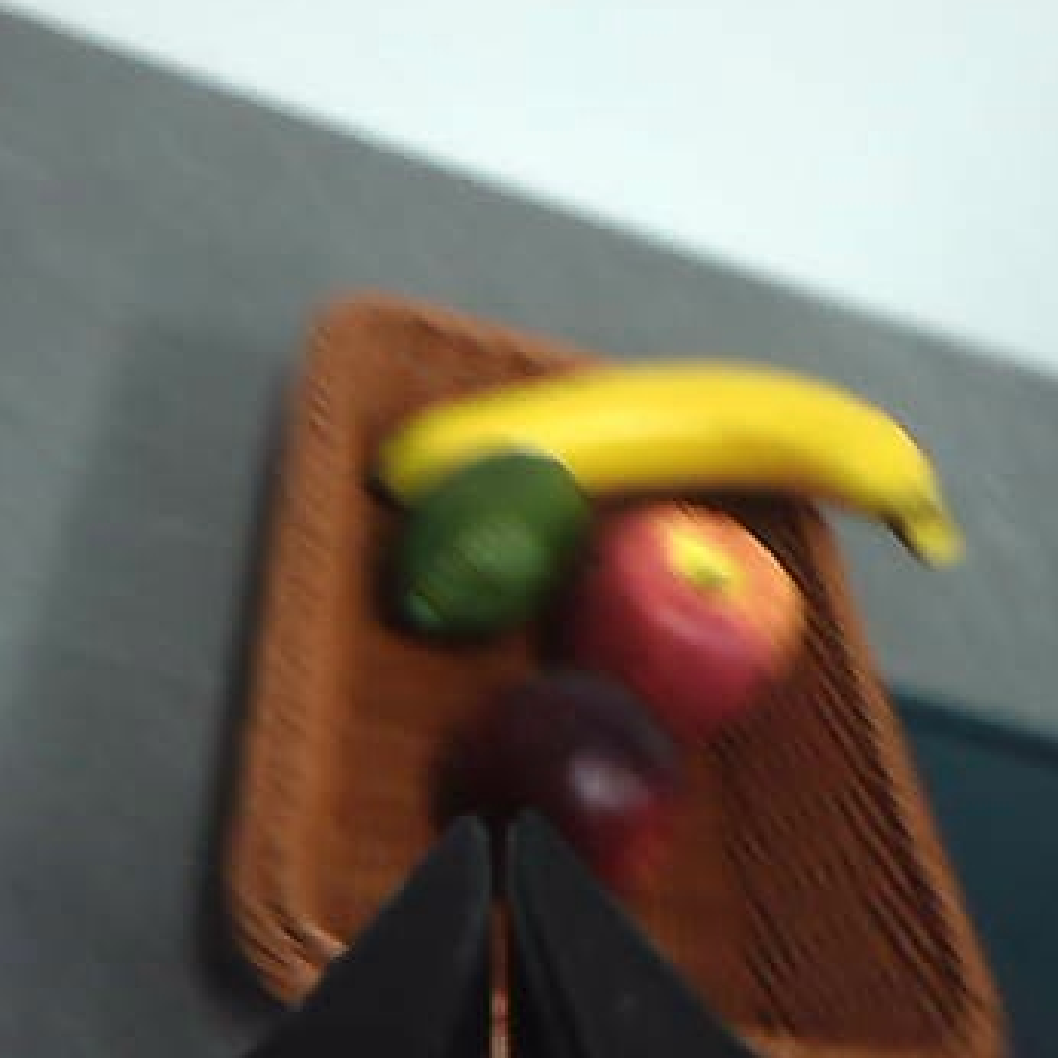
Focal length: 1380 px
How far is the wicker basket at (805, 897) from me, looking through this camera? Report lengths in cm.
~40 centimeters
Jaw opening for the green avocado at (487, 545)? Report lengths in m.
~0.05 meters
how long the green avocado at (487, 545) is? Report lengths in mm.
~72 millimeters
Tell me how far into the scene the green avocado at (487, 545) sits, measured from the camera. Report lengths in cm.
~42 centimeters
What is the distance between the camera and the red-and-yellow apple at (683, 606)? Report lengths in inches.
~16 inches
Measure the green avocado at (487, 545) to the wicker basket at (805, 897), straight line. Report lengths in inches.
~5 inches
